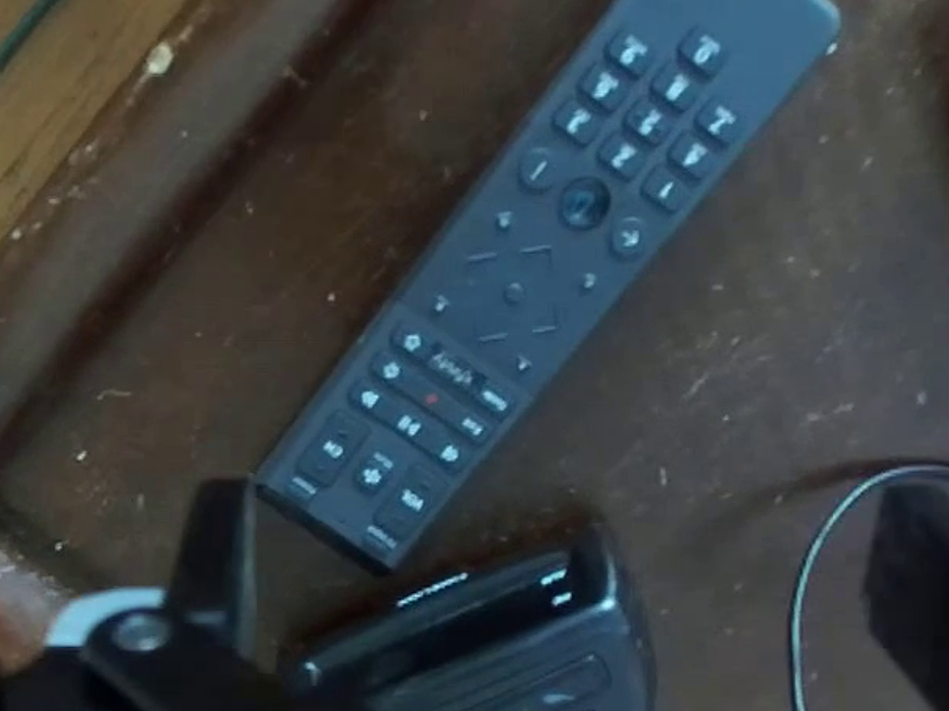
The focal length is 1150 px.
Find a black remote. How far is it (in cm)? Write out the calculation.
Location: (536, 245)
Edge pixels: (473, 189), (615, 304)
Size in pixels = √((615 − 473)² + (304 − 189)²) = 183 px
Physical size ≈ 4.5 cm
Distance from the camera = focal length × physical size ÷ size in pixels = 1150 × 4.5 ÷ 183 = 28.3 cm
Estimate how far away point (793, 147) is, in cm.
29.2
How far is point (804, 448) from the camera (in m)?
0.314
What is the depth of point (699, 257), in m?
0.300
